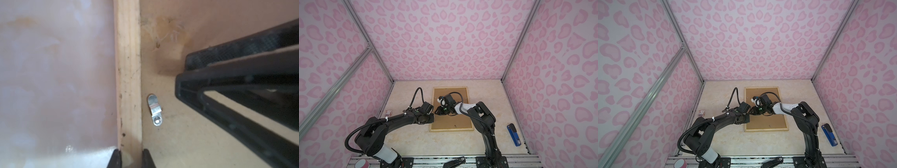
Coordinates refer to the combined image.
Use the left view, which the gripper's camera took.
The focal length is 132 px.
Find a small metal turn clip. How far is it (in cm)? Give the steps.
Position in the image: (155, 110)
Edge pixels: (151, 94), (159, 125)
Apparent size = √((159 − 151)² + (125 − 94)²) = 32 px
True size ≈ 2.7 cm
Distance = focal length × true size / apparent size = 132 × 2.7 / 32 = 11.1 cm
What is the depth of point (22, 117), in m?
0.102
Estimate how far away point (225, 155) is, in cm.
12.3
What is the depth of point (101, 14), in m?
0.103
